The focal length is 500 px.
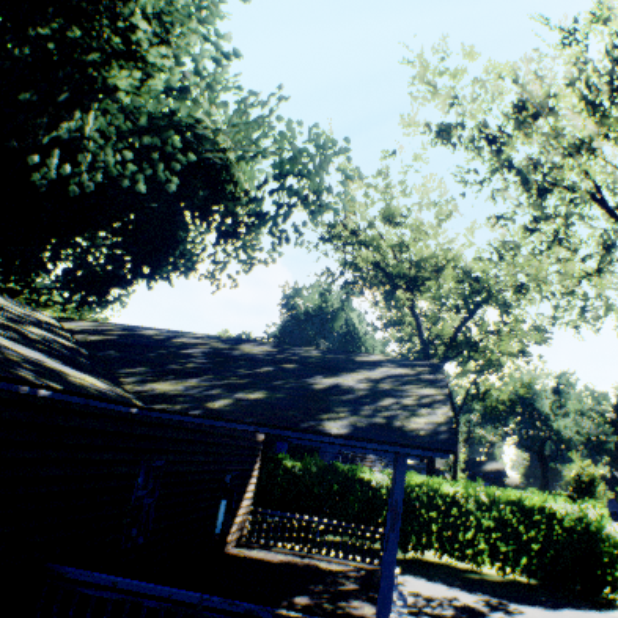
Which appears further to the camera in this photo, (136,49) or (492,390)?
(492,390)

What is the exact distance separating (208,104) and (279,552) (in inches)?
606

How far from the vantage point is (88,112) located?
47.1ft

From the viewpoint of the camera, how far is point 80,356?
29.5 ft

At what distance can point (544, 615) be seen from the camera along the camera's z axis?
41.3 ft

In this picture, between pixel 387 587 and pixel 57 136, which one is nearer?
pixel 387 587

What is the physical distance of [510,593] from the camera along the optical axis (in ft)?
47.7

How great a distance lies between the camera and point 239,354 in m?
11.3

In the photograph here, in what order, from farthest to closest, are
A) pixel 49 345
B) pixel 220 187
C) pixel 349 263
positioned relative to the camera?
1. pixel 349 263
2. pixel 220 187
3. pixel 49 345

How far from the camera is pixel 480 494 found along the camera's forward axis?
17.1 meters

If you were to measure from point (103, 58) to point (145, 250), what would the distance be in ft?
29.7

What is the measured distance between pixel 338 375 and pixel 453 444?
3.78 metres

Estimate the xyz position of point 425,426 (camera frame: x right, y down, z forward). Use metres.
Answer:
(1.69, 1.71, 7.08)

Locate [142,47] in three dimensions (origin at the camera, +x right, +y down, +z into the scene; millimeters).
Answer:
(-4032, -6363, 12921)

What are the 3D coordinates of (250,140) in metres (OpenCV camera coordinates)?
(-2.14, -6.35, 19.60)

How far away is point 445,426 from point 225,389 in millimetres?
3584

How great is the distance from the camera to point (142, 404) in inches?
280

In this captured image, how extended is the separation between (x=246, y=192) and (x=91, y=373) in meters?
12.6

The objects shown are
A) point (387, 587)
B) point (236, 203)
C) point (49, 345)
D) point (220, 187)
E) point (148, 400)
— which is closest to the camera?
point (387, 587)

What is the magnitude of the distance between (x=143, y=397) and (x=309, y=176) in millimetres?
14388

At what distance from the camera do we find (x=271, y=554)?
595 inches

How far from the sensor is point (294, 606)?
10444 mm

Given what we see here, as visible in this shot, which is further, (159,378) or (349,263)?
(349,263)
